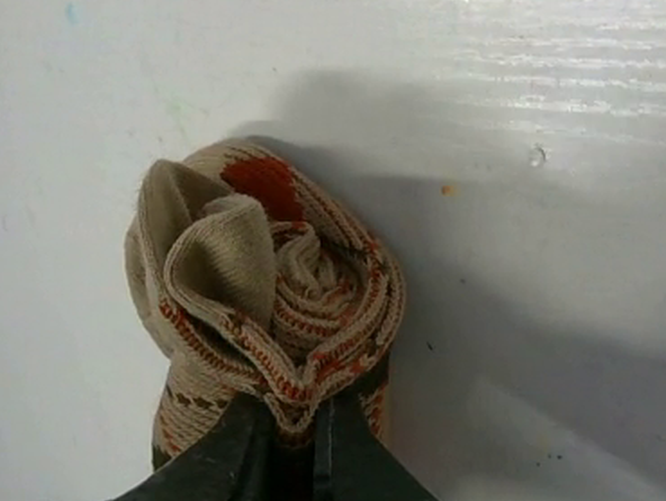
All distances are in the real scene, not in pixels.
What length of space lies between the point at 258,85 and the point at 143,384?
143 millimetres

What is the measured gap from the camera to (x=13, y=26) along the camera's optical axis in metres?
0.252

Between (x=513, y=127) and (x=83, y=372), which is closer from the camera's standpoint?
(x=513, y=127)

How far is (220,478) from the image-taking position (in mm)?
87

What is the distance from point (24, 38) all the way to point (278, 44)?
0.129 metres

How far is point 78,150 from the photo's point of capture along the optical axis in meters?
0.248

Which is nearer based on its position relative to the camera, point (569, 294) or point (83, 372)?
point (569, 294)

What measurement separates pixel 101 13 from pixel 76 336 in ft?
0.472

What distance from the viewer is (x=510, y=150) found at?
0.134 metres

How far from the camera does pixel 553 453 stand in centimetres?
14.7

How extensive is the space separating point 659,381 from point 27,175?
245 millimetres

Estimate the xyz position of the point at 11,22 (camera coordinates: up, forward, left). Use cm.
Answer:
(8.0, 25.2, 11.3)

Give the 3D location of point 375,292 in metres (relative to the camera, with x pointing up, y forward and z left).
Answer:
(-0.009, 0.143, -0.009)

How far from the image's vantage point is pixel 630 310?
12.6 cm

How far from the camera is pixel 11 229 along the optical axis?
0.312m

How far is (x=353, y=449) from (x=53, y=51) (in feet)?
0.639

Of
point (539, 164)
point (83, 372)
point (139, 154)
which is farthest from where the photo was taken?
point (83, 372)

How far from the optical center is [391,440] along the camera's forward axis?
0.181 meters

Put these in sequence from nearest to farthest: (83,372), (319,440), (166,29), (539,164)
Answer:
(319,440), (539,164), (166,29), (83,372)

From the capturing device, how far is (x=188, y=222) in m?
0.142

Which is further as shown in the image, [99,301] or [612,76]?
[99,301]

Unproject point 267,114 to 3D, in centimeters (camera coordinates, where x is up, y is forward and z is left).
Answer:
(3.3, 17.6, 1.6)

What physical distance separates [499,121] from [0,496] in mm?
483
